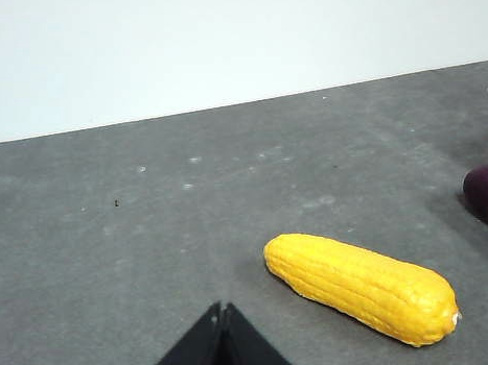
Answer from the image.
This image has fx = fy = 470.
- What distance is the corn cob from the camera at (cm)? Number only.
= 28.7
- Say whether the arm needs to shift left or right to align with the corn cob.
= right
